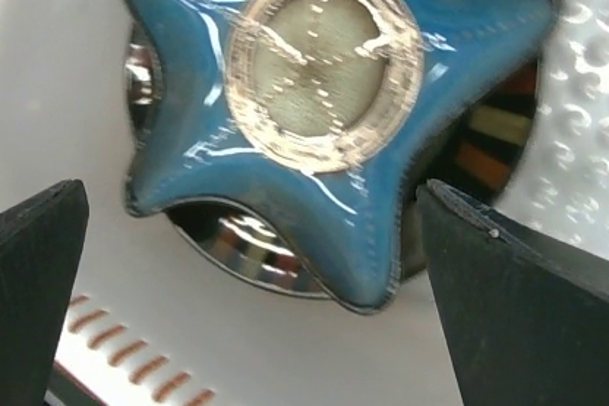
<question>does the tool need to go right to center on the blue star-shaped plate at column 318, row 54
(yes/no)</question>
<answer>yes</answer>
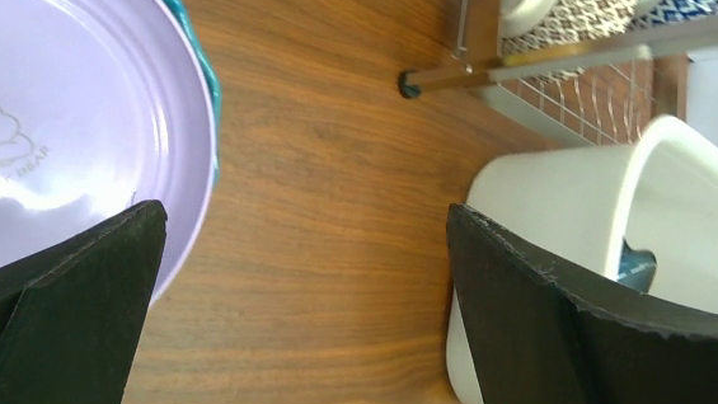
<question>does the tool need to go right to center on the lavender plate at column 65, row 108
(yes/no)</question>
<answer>no</answer>
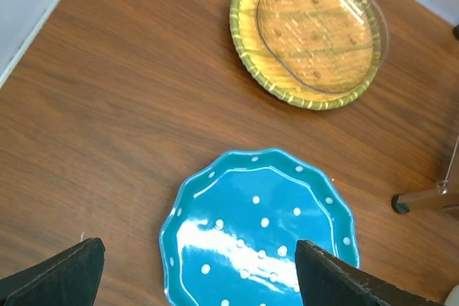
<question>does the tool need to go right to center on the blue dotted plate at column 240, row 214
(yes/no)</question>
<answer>yes</answer>
